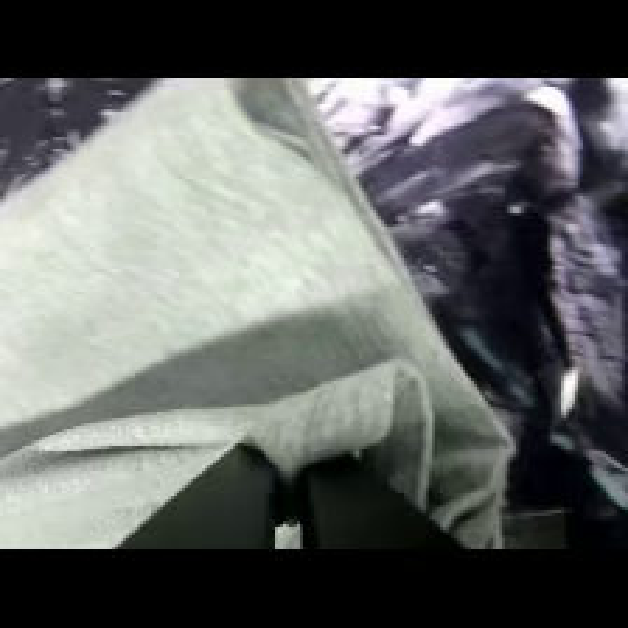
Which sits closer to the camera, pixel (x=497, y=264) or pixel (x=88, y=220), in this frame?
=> Pixel (x=497, y=264)
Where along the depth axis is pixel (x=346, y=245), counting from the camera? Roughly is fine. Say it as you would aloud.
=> Seven inches
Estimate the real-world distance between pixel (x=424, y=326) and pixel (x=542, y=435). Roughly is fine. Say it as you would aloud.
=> Two inches
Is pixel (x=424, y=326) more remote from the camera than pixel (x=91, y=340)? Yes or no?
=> No
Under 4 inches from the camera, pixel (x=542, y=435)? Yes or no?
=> No
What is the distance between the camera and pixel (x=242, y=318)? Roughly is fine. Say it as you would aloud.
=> Eight inches
